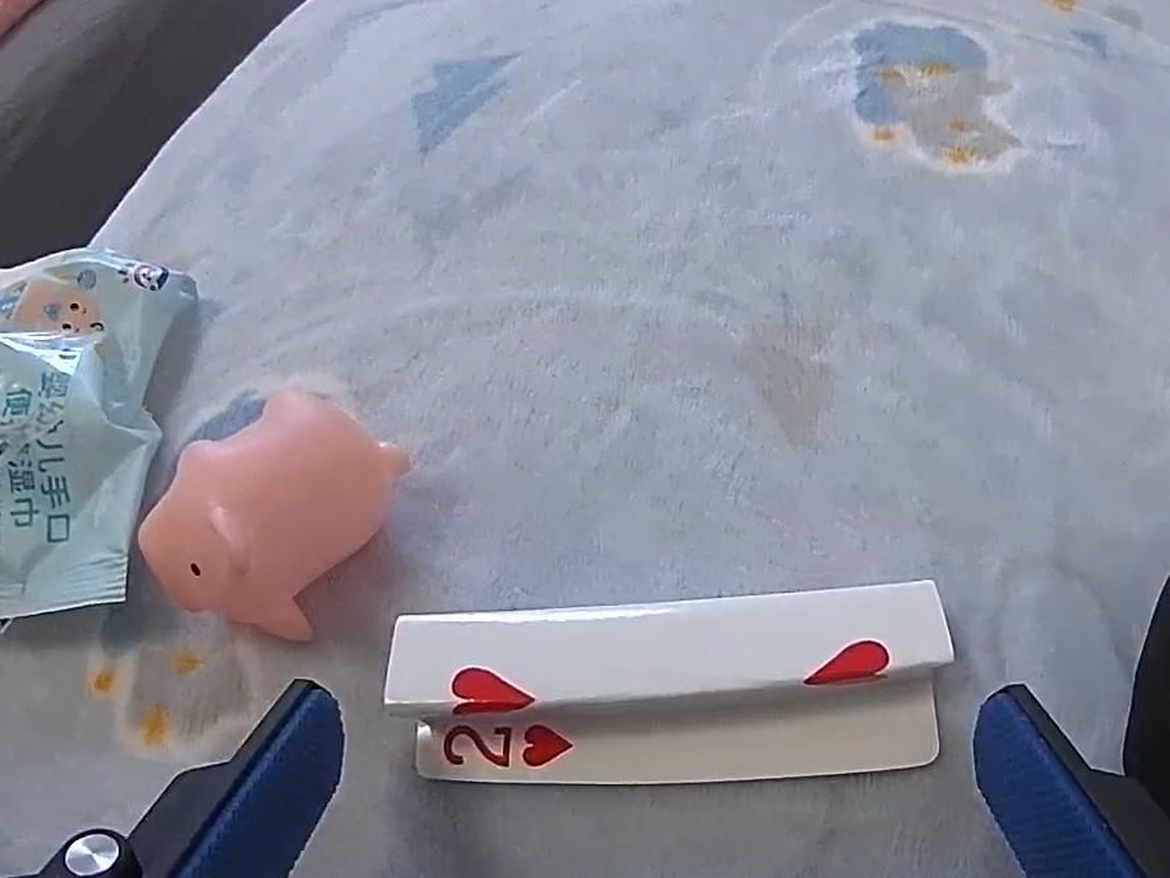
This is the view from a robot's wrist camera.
[request] Would denying that the pink toy pig is to the right of the playing card located at (x=474, y=667) be a mistake? Return JSON.
[reply] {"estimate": "no"}
[request] To drag the pink toy pig toward the centre of the photo, which way should it be pulled, left or right? Return JSON.
[reply] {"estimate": "right"}
[request] If I tell you to grab whichever is farther left in the image, which do you take, the wet-wipe packet located at (x=47, y=433) or the playing card located at (x=474, y=667)? Return JSON.
[reply] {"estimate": "the wet-wipe packet"}
[request] If the robot turns its camera a little to the left, does the wet-wipe packet located at (x=47, y=433) move toward the middle of the view? Return JSON.
[reply] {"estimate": "yes"}
